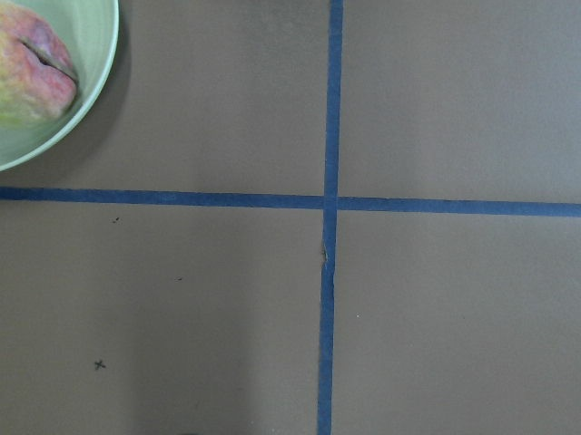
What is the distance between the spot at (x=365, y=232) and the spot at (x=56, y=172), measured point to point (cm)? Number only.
23.6

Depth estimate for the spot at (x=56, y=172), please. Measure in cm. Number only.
31.4

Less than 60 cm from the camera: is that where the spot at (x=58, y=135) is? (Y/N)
Y

